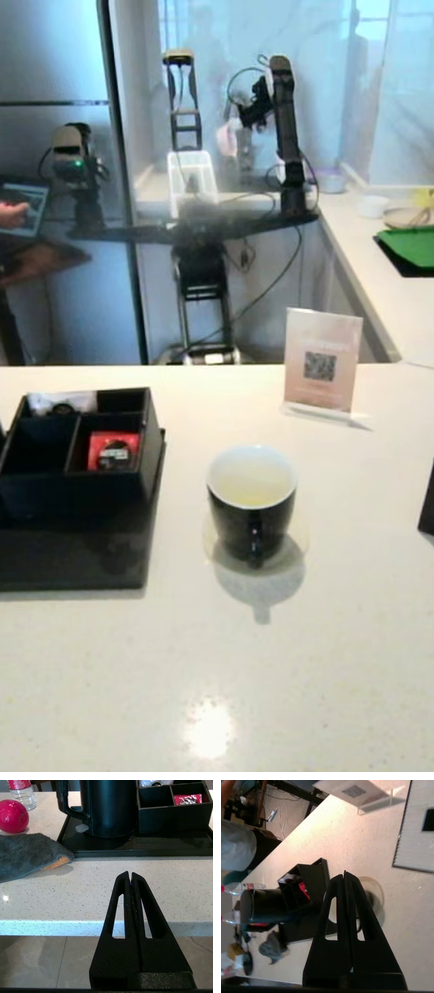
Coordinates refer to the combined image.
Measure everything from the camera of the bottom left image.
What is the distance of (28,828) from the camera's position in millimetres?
527

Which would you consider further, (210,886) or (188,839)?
(188,839)

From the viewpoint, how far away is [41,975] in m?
1.143

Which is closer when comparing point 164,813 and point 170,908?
point 170,908

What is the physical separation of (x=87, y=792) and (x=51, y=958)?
1077 mm

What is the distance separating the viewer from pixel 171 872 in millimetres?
372

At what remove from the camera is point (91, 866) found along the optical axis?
397mm

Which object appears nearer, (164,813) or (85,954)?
(164,813)

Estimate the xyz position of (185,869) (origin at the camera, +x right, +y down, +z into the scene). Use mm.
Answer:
(156, -33, 373)

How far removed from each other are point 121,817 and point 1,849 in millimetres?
264

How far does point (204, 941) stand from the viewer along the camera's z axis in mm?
1201

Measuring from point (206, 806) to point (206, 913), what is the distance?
264 mm

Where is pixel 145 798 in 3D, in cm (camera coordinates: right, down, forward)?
(10.2, -23.0, 49.8)

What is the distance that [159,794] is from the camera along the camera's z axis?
493mm

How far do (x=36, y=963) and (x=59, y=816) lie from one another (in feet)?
3.175

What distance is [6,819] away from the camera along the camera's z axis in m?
0.461

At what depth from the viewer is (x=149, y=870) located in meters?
0.380
